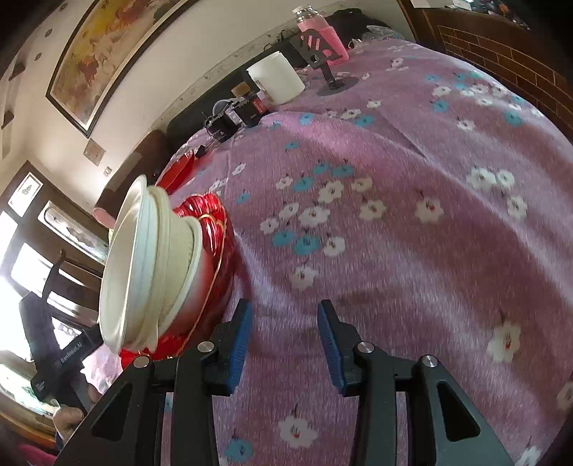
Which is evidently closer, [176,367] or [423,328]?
[176,367]

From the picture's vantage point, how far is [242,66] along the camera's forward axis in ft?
3.821

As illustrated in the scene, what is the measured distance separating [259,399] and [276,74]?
0.492m

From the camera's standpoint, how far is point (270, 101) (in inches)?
15.34

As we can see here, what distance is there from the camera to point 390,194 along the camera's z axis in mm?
152

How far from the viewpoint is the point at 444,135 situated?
0.146m

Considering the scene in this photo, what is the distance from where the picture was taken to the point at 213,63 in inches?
47.12

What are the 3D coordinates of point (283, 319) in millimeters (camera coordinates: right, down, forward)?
(0, 50, 147)

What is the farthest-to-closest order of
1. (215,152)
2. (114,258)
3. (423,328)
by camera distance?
(215,152) → (114,258) → (423,328)

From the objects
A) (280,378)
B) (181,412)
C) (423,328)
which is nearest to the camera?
(181,412)

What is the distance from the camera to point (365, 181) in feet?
0.567

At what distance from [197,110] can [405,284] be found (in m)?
1.813

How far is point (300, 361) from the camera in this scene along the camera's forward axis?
0.410ft

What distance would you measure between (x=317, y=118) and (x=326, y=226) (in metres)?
0.154

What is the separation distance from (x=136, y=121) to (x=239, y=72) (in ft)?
3.820

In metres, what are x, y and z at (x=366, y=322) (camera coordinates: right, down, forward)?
(0.049, 0.043, 0.117)

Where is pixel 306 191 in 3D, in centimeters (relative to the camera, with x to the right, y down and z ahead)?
(2.3, -5.3, 20.5)

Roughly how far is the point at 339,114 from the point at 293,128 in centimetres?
6.8

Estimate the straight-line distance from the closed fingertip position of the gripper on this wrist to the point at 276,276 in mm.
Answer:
46

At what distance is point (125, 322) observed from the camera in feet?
0.342

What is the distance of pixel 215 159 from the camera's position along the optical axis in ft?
1.319

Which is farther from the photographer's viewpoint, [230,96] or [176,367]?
[230,96]

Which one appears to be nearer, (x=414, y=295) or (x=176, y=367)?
(x=176, y=367)

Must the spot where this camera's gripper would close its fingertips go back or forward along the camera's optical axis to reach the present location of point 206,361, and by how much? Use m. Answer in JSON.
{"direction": "back", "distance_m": 0.058}

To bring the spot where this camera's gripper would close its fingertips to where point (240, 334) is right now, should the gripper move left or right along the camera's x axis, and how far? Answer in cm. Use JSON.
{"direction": "left", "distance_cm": 2.0}

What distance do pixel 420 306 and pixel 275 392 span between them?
0.104 m

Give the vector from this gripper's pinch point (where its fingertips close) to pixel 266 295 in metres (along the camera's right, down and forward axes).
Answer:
(-0.013, 0.000, 0.035)
